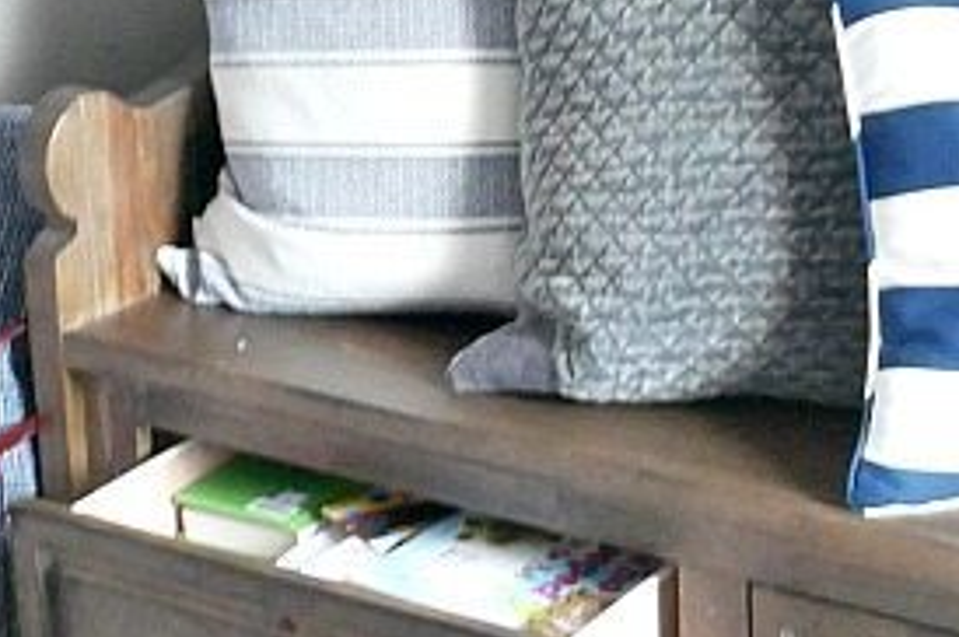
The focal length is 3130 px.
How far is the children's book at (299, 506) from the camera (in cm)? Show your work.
Endpoints: (191, 477), (422, 529)
Physical size: about 18.8 cm
Size in pixels = sqrt((422 - 191)^2 + (529 - 477)^2) = 237 px
Depth = focal length * physical size / size in pixels = 3130 * 18.8 / 237 = 248.3 cm
